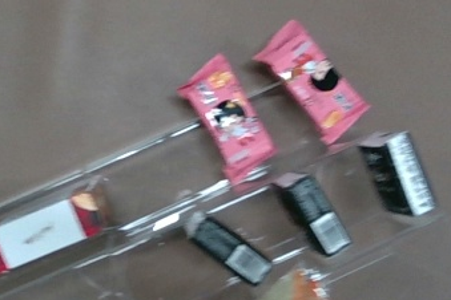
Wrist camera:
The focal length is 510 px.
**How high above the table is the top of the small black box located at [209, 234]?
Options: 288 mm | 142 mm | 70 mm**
142 mm

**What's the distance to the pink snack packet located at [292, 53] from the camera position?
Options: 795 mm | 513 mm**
513 mm

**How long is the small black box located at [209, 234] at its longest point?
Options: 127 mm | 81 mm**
81 mm

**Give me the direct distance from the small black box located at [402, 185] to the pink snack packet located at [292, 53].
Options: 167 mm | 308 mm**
167 mm

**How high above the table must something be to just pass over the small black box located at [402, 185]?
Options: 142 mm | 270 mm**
142 mm

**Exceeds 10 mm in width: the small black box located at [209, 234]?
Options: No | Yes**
Yes

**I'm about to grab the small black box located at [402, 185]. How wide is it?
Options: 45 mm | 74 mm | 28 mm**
45 mm

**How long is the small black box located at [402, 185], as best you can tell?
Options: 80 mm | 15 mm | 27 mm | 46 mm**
80 mm

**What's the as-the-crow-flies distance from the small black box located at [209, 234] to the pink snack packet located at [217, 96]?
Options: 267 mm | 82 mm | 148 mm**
148 mm

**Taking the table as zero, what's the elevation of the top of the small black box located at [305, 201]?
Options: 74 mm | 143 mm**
143 mm

